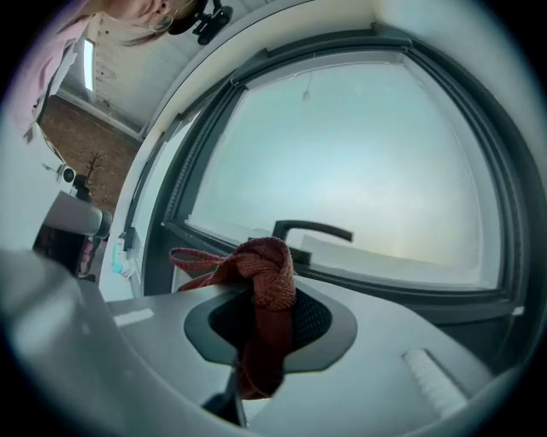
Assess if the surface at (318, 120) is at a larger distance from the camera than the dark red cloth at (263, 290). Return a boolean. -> True
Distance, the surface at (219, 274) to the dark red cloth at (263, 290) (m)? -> 0.035 m.
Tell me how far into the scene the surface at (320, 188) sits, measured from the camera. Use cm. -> 23.7 cm.
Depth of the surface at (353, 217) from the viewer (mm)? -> 196 mm.
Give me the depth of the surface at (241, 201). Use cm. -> 32.8 cm.
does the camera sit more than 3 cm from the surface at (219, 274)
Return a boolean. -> True
